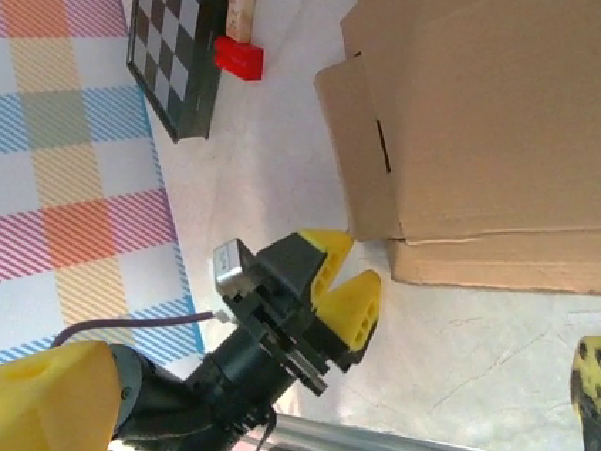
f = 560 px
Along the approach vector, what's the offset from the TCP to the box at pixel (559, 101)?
About 22.4 centimetres

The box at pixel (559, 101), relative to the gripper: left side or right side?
Right

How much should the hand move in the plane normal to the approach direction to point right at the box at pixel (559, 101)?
Right 12.3 centimetres, down 3.7 centimetres

